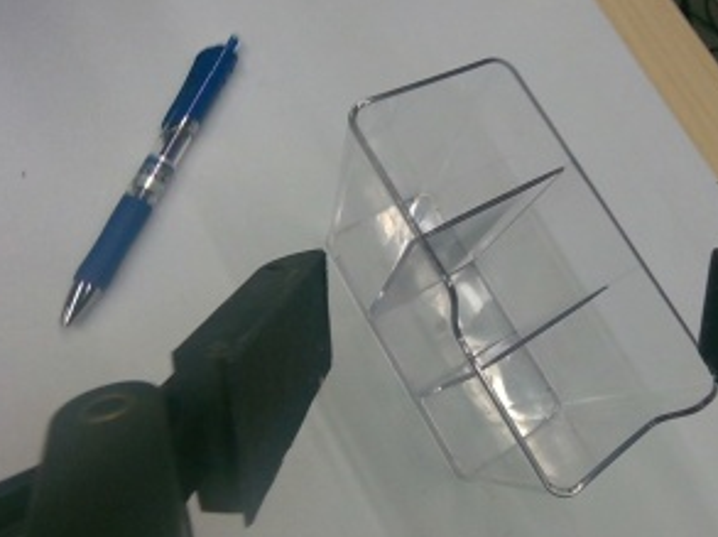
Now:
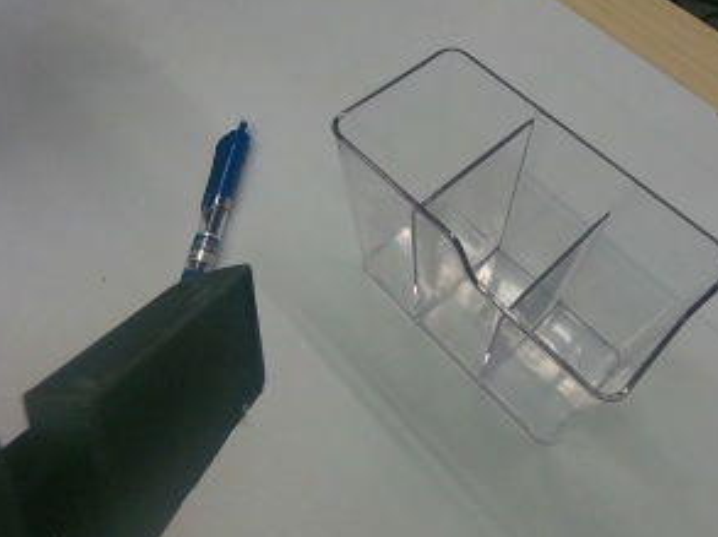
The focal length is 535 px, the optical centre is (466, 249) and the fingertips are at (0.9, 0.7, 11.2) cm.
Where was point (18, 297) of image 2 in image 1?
out of view
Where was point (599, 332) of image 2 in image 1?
[546, 377]
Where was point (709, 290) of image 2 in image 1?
[686, 409]
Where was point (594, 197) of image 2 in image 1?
[597, 264]
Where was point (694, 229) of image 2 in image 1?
[687, 336]
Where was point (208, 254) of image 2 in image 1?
[157, 183]
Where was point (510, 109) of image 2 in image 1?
[543, 146]
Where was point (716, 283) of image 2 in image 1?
[696, 405]
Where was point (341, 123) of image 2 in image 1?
[361, 112]
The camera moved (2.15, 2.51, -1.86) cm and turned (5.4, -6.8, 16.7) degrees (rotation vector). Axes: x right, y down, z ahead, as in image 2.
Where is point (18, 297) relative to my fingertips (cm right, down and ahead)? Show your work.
Same point in image 1: out of view, so can't triangulate
Estimated depth ≈ 24.4 cm
Right of the camera ≈ -20.7 cm
Down from the camera ≈ 2.3 cm
From the fingertips = (right, down, depth) - fingertips = (-20.7, 2.3, 24.4) - (0.9, 0.7, 11.2) = (-21.6, 1.6, 13.2) cm
Would the fingertips close on that exact spot? no
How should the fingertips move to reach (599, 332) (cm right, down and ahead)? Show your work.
Same point in image 1: (546, 377)
Lens distortion: small
Corrected for the turn = (546, 377) rotated by (-5.4, 6.8, -16.7) degrees = (658, 396)
Parallax in y = 396 - 332 = 64 px
Pixels from centre = 396 - 249 = 147 px
Depth = (focal length · move down - pixels from centre · move ahead) / parallax = (535 · 2.51 - 147 · (-1.86)) / 64 = (1342.85 - (-273.42)) / 64 = 1616.27 / 64 = 25.3 cm
Right of the camera = (x - centre x) · depth / focal length = (599 - 466) · 25.3 / 535 = 6.3 cm
Down from the camera = (y - centre y) · depth / focal length = (332 - 249) · 25.3 / 535 = 3.9 cm
From the fingertips = (right, down, depth) - fingertips = (6.3, 3.9, 25.3) - (0.9, 0.7, 11.2) = (5.4, 3.2, 14.1) cm
Would the fingertips close on that exact spot? no
